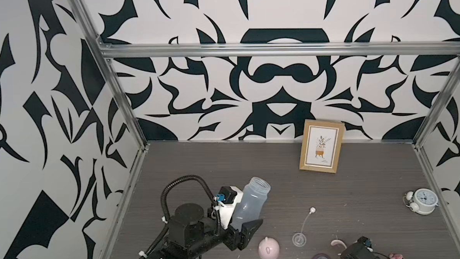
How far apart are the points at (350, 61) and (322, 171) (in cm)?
39.8
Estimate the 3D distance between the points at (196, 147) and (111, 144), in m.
0.322
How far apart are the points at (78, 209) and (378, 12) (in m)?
1.067
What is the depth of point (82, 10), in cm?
84.2
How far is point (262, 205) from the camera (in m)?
0.713
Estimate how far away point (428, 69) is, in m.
1.027
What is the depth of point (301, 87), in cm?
107.9
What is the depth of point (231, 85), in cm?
106.9
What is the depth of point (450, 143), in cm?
106.7
